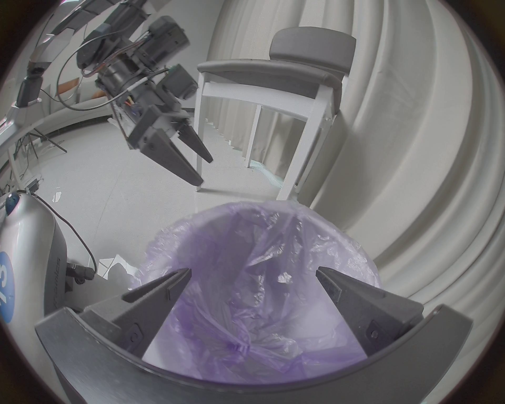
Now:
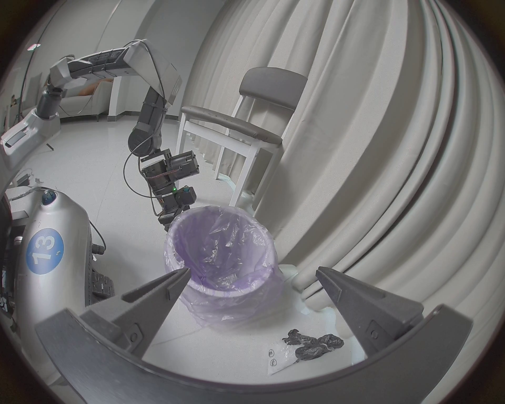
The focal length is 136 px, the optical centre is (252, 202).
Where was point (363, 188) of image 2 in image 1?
[461, 174]
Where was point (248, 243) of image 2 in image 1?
hidden
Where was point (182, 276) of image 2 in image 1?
on the gripper
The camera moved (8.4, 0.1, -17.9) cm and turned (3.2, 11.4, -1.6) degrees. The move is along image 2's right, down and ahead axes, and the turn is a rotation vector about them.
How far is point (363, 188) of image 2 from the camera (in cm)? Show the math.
In image 1: (461, 174)
Lens distortion: too large to triangulate
Depth ≈ 34.9 cm
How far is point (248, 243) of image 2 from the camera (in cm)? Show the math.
In image 1: hidden, so can't triangulate
Depth ≈ 34.5 cm
